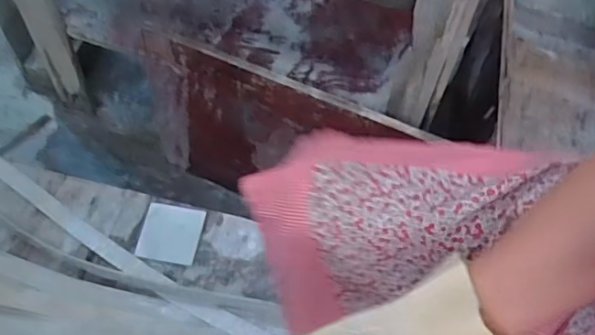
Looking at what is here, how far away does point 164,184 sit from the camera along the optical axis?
4.297 ft

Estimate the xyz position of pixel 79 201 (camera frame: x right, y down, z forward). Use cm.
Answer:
(-38.9, 6.1, 103.9)

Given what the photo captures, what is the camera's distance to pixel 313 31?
1.172 m

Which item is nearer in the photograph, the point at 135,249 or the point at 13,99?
the point at 135,249

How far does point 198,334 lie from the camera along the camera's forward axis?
2.972 ft

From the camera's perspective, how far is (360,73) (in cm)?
112.0

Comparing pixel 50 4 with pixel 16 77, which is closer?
pixel 50 4

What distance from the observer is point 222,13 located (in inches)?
46.47

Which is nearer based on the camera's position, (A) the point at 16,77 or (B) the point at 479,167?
(B) the point at 479,167

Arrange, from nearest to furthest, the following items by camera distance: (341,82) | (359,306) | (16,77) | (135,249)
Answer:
(359,306) < (135,249) < (341,82) < (16,77)

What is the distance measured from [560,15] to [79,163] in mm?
1265

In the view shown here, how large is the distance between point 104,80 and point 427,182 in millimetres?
1113

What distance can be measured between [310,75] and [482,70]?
366 millimetres

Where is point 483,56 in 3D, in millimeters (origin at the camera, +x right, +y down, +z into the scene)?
(382, -228, 1194)

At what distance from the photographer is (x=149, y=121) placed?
1453 millimetres

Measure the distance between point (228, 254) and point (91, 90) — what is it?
642 mm

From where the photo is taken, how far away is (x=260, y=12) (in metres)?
1.182

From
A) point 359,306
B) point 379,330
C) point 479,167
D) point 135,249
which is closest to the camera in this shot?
point 379,330

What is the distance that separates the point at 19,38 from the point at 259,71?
24.15 inches

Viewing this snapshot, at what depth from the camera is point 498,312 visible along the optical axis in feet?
1.261

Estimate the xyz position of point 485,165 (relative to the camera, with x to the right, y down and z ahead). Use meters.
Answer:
(0.147, -0.002, 0.454)

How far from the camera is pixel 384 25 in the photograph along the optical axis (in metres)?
1.179

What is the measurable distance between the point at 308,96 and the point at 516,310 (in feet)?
2.083
